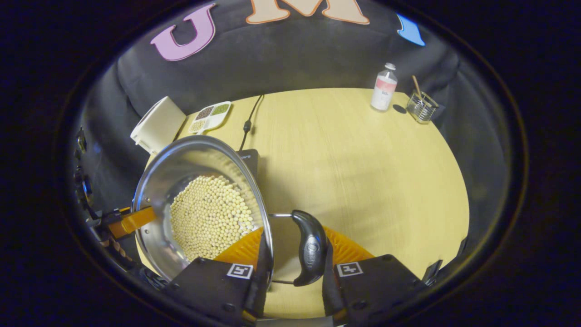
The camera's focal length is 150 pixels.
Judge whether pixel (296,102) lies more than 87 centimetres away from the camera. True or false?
False.
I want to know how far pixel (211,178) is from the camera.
21 centimetres.
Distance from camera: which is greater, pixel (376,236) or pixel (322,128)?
Pixel (322,128).
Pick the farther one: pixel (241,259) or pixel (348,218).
Pixel (348,218).
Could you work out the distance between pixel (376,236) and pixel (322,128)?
32 centimetres.
